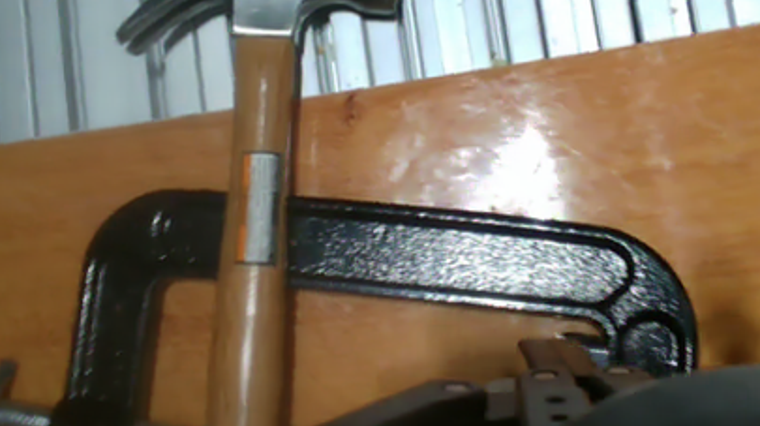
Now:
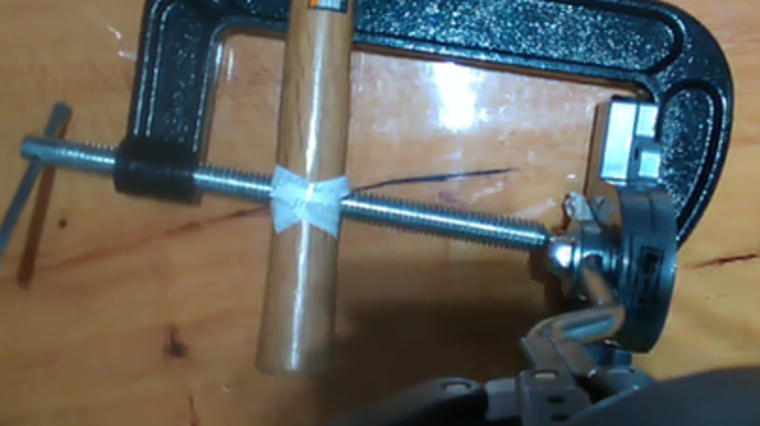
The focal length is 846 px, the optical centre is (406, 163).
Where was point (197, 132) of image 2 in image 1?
[134, 387]
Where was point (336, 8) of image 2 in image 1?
[264, 261]
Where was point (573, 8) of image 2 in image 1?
[515, 240]
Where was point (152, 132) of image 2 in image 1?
[90, 390]
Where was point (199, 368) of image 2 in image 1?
out of view
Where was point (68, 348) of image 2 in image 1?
out of view
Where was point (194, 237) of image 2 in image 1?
out of view
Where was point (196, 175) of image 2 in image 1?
out of view
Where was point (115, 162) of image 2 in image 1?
out of view
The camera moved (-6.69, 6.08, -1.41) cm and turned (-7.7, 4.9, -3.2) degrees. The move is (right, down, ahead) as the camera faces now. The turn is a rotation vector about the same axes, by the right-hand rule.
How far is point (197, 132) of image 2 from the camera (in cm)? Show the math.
Same point in image 1: (134, 387)
Lens distortion: small
Without the rotation = (134, 387) rotated by (7.7, -4.9, 3.2) degrees = (51, 257)
Disparity in x = 51 − 197 = -146 px
Pixels from centre = 51 − 406 = -355 px
Depth = (focal length × move right − pixels from centre × move ahead) ÷ disparity = (846 × (-6.69) − (-355) × (-1.41)) ÷ (-146) = (-5659.74 − 500.55) ÷ (-146) = -6160.29 ÷ (-146) = 42.2 cm
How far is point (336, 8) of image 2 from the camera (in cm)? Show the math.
Same point in image 1: (264, 261)
Lens distortion: small
Without the rotation = (264, 261) rotated by (7.7, -4.9, 3.2) degrees = (187, 137)
Disparity in x = 187 − 336 = -149 px
Pixels from centre = 187 − 406 = -219 px
Depth = (focal length × move right − pixels from centre × move ahead) ÷ disparity = (846 × (-6.69) − (-219) × (-1.41)) ÷ (-149) = (-5659.74 − 308.79) ÷ (-149) = -5968.53 ÷ (-149) = 40.1 cm
